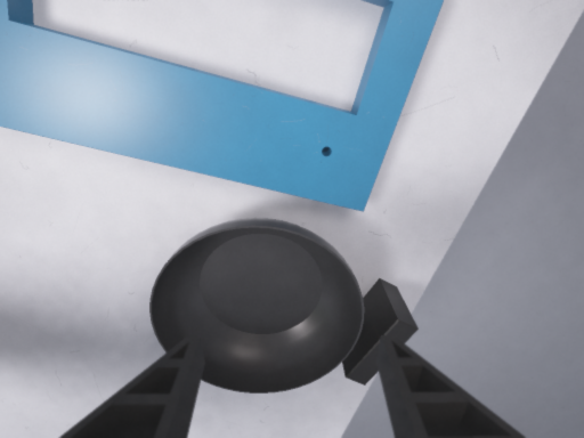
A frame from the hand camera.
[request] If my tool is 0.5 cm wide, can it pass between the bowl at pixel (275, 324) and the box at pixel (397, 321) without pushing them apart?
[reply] yes
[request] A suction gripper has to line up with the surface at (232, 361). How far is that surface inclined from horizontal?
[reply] 57 deg
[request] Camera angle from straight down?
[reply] 25 deg
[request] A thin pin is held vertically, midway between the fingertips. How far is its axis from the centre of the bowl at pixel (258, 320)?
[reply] 6.1 cm
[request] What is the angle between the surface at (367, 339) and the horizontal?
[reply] 90 deg
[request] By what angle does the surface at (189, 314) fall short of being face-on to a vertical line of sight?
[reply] 41 deg
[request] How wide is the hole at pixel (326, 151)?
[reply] 0.5 cm
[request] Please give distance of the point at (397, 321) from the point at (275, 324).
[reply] 8.8 cm
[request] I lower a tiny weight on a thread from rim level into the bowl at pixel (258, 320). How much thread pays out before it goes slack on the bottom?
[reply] 3.2 cm
